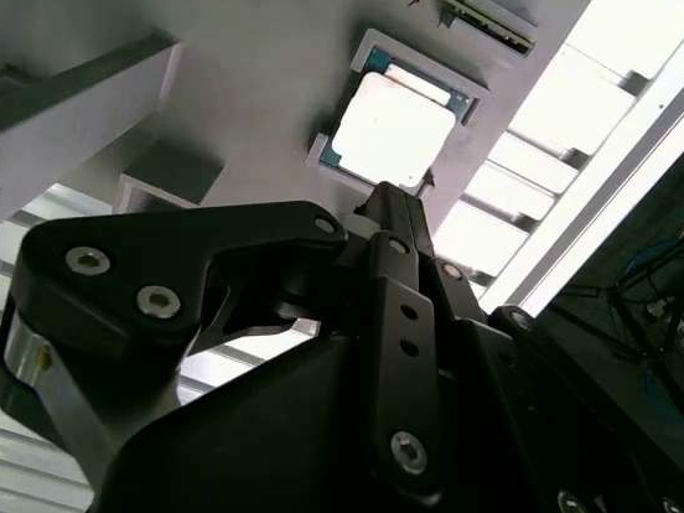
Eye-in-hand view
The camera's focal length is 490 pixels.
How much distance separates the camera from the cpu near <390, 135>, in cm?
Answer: Roughly 20.6 cm.
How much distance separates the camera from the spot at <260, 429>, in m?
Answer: Roughly 0.066 m.
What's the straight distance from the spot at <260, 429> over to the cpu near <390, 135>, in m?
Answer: Roughly 0.161 m.
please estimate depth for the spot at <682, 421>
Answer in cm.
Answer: Roughly 152.0 cm.
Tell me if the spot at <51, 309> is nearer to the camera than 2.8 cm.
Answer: Nope.
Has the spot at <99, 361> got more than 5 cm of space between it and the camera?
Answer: Yep.
